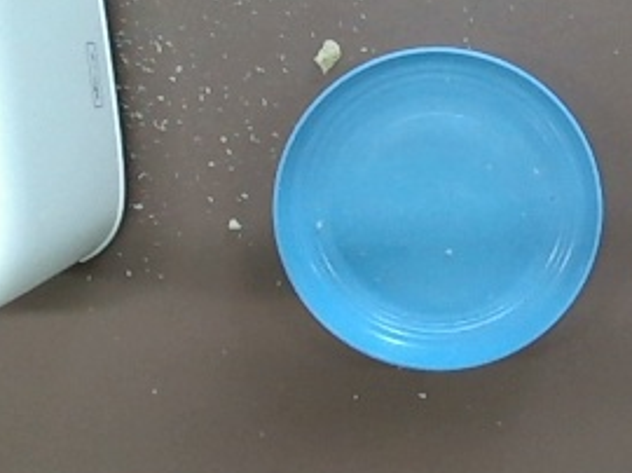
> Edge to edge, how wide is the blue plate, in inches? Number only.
7.8
